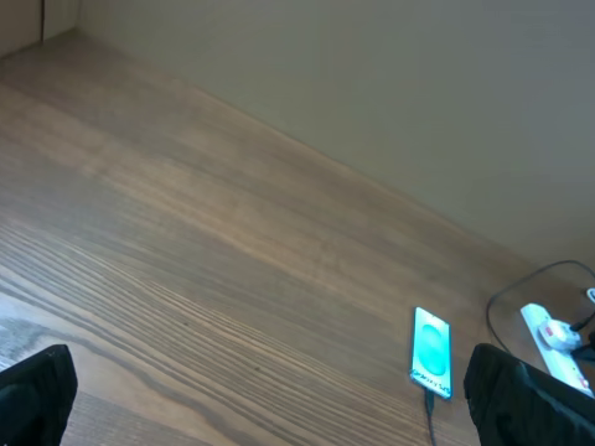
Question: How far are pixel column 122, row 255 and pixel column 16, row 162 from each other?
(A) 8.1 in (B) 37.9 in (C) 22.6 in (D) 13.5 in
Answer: (A)

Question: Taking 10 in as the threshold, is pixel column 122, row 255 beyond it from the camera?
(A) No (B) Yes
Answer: (B)

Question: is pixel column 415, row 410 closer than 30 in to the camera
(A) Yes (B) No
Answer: (A)

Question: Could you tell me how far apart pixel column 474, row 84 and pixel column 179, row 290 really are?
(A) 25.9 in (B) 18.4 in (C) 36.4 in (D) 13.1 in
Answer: (A)

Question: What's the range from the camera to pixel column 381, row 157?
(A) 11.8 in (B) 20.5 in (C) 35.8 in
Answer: (C)

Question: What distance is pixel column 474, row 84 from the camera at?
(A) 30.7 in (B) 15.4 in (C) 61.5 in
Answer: (A)

